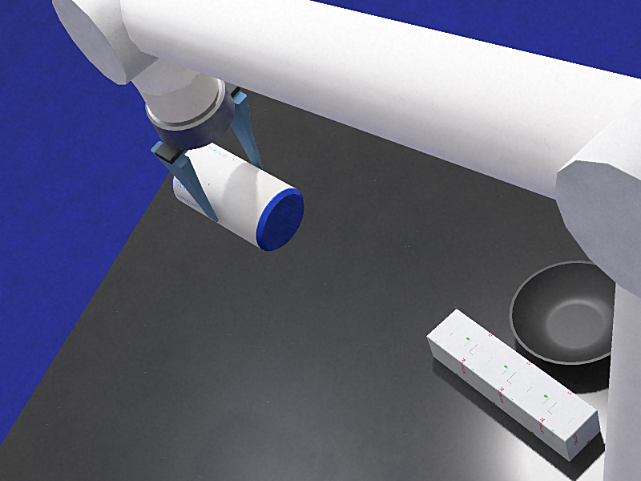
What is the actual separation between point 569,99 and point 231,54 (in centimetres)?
26.7

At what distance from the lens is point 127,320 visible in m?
1.388

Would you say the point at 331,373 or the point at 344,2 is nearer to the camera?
the point at 331,373

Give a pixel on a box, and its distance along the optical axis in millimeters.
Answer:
[514,385], 1130 millimeters

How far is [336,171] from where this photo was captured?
4.782 ft

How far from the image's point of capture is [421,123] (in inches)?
22.96

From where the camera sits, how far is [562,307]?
48.03 inches

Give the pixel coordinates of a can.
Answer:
(244, 197)

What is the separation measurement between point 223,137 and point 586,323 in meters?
0.606

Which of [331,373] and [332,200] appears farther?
[332,200]

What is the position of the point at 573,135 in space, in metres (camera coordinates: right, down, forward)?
(0.115, -0.048, 0.505)

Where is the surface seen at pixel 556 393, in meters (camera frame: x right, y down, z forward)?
(0.236, 0.153, 1.111)

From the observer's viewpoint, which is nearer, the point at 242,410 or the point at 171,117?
the point at 171,117

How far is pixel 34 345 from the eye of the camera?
2.264m

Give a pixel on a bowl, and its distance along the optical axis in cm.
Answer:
(566, 313), 121.3 cm

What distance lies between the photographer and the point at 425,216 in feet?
4.479

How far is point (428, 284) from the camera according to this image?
1296mm

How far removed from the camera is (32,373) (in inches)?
87.20

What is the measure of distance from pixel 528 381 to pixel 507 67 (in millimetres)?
634

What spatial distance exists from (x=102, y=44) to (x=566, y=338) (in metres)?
0.615
